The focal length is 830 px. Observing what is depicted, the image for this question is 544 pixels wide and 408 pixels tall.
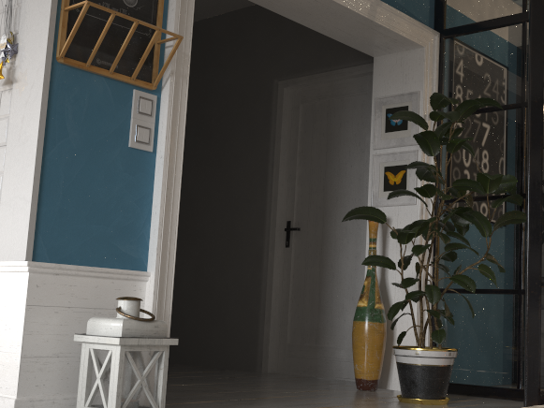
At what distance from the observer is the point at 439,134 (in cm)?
478

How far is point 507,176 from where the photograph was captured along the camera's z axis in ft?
15.4

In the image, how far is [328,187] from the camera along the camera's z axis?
6289mm

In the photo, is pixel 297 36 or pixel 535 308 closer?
pixel 535 308

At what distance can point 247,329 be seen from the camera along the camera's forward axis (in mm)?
6498

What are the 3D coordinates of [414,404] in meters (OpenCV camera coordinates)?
(0.75, 1.06, 4.31)

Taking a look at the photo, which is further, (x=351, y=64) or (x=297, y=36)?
(x=297, y=36)

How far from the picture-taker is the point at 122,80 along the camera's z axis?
3650mm

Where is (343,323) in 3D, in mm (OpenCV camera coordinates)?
(519, 869, 6013)

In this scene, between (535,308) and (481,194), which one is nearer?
(535,308)

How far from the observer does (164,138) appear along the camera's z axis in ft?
12.3

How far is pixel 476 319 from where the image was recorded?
5.02m

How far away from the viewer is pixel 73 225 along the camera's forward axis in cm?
345

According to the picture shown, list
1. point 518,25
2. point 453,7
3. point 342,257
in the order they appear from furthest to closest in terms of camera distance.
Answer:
point 342,257 → point 453,7 → point 518,25

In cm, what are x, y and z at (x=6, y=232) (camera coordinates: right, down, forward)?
(-105, 11, 341)

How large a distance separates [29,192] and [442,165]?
2.88m

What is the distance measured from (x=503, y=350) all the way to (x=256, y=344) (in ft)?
7.11

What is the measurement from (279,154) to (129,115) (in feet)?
9.77

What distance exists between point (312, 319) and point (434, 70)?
208 cm

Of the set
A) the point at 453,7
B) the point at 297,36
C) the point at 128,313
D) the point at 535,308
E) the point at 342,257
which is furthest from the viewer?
the point at 297,36

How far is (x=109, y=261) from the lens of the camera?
11.7ft

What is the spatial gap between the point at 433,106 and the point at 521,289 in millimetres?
1230

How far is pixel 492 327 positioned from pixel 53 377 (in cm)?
270
